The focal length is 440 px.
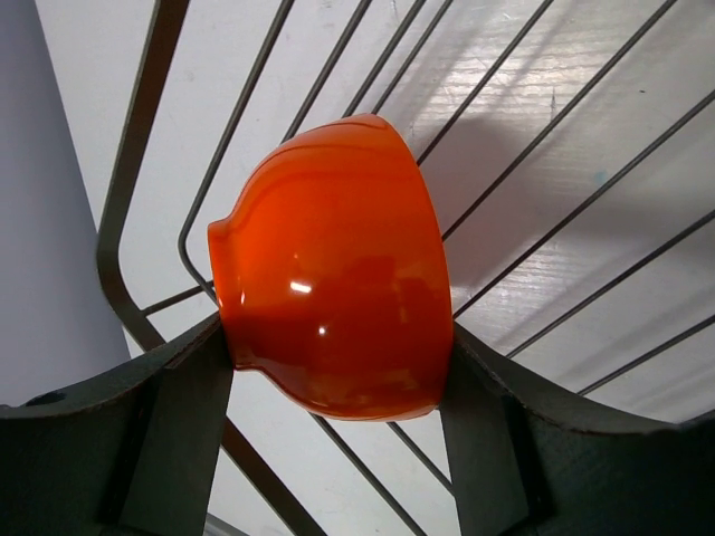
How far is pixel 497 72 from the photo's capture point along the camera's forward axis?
7.27 inches

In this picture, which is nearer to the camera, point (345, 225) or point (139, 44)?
point (345, 225)

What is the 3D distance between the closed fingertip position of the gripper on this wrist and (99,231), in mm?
100

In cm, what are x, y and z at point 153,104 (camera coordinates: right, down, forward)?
(-6.5, -5.3, 13.9)

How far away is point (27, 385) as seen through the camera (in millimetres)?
393

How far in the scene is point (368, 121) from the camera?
5.31 inches

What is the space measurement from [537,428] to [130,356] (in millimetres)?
498

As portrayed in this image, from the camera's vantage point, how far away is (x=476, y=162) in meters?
0.201

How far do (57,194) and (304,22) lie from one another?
301 mm

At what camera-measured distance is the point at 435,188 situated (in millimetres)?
215

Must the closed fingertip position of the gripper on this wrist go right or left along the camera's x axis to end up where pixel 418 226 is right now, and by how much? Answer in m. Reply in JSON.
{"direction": "right", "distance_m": 0.022}

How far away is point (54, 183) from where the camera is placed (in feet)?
1.270

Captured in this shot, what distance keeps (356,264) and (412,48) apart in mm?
135

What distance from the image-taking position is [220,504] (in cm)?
43.9

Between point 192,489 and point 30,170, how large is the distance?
0.387 meters

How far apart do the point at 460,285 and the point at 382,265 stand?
4.78 inches

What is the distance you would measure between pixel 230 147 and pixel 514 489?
0.840 ft

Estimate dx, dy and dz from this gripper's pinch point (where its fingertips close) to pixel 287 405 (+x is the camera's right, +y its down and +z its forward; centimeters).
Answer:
(-4.6, 8.4, 18.1)

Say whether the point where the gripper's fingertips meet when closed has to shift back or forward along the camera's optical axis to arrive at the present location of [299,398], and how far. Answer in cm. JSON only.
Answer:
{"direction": "back", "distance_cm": 1.9}

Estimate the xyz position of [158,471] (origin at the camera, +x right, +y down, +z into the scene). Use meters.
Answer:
(-0.038, 0.039, 0.084)

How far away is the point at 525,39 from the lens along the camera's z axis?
175 millimetres

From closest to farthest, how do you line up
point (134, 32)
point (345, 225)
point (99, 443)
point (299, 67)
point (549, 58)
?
point (99, 443)
point (345, 225)
point (549, 58)
point (299, 67)
point (134, 32)

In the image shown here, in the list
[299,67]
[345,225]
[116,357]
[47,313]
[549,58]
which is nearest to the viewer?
[345,225]

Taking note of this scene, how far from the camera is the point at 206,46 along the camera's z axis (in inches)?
10.25

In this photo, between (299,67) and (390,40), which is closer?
(390,40)

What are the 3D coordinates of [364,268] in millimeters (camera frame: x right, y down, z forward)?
(2, -1, 113)

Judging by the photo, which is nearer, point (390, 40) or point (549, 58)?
point (549, 58)
